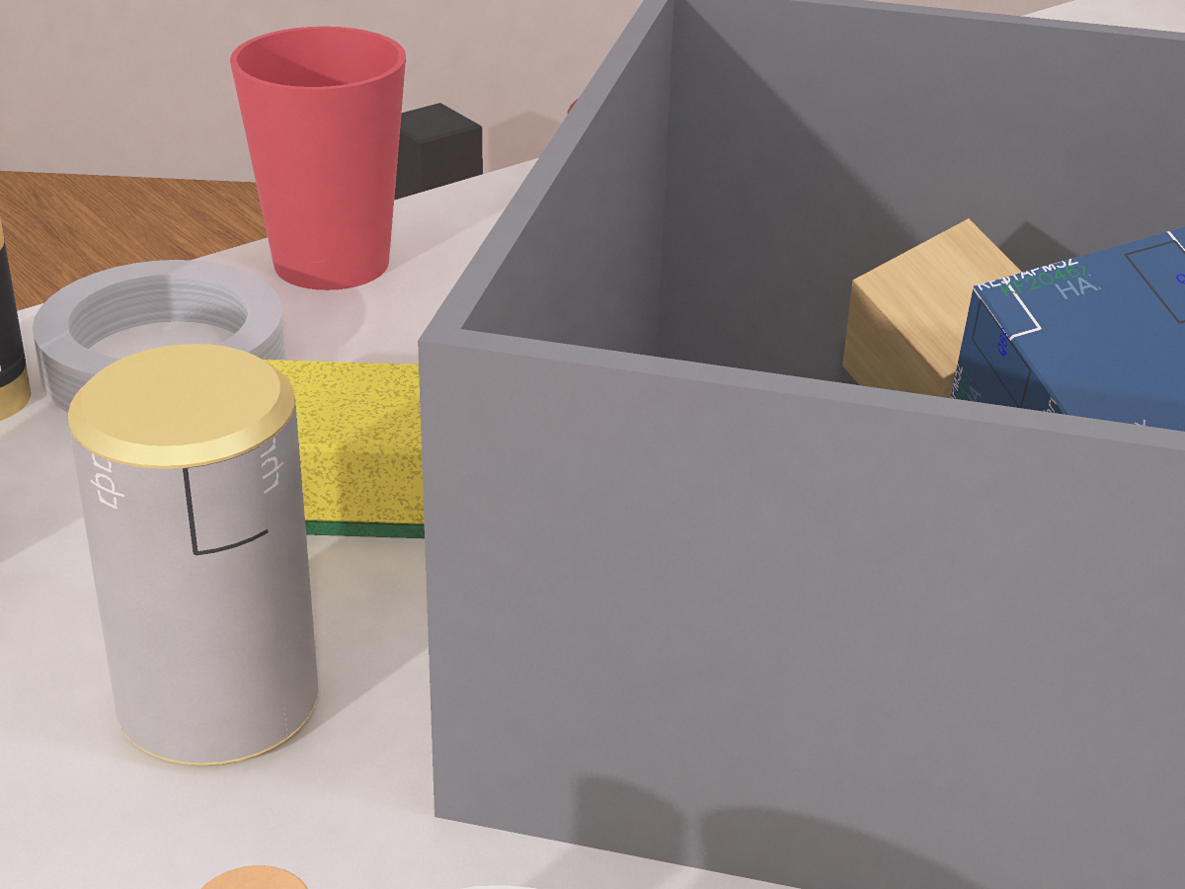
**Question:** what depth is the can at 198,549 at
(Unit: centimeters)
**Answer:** 51.6 cm

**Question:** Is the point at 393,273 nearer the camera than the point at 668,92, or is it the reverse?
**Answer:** the point at 668,92

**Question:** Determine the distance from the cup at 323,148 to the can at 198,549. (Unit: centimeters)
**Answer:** 31.7 cm

